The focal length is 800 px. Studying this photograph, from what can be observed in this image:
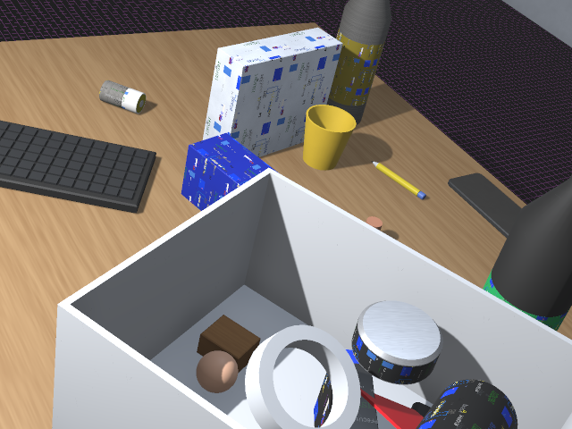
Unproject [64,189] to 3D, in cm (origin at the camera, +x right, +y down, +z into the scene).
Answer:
(-27.9, -3.2, 101.9)

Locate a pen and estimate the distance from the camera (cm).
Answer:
(399, 180), 120.6 cm

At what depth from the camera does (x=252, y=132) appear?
1.144 m

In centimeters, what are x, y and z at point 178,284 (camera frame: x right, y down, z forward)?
(-10.9, 7.1, 80.8)

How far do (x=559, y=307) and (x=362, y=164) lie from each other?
1.671 ft

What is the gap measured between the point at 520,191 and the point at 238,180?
2.063 meters

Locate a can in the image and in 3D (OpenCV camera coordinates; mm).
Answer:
(397, 342), at (105, 121, 746)

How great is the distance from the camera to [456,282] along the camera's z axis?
784mm

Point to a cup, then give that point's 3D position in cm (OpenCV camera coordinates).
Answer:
(324, 141), at (5.7, -10.6, 115.9)

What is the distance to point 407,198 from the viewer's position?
1.185 m

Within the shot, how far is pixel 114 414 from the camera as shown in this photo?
67.5 centimetres

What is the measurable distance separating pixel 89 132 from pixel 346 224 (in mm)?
487

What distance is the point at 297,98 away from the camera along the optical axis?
1.172 metres

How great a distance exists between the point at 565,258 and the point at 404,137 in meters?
0.617

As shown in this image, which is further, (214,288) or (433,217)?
(433,217)

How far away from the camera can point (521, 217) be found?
2.536 ft

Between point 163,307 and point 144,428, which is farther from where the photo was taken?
point 163,307

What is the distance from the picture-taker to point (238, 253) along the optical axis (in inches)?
35.37

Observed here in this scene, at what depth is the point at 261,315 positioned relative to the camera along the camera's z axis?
3.037 feet

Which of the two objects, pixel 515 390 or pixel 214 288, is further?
pixel 214 288

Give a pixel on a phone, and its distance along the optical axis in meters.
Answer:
[487,200], 1.212 meters
